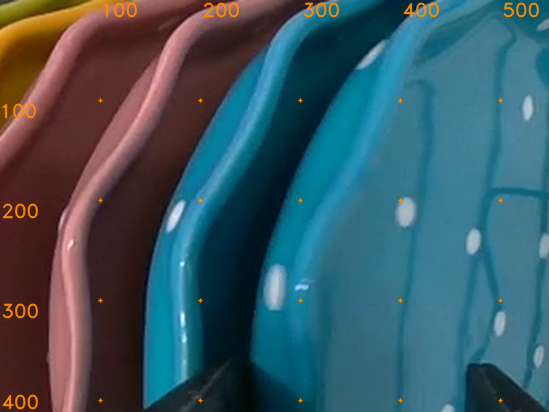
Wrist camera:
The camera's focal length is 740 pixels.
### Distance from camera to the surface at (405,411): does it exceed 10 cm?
yes

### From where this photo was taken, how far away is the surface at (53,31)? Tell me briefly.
Approximately 21.1 cm.

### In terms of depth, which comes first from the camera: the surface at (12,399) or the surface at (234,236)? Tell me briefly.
It's the surface at (234,236).

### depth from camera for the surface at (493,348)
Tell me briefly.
Somewhere near 18.5 cm.

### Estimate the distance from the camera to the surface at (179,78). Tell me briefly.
I'd estimate 17.4 cm.

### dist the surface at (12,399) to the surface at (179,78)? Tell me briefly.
~8.5 cm

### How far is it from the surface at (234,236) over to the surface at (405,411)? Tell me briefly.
They're about 5.4 cm apart.

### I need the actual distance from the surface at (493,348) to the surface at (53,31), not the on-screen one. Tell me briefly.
About 14.4 cm apart.

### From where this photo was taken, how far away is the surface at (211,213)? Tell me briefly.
14.2 cm, roughly.

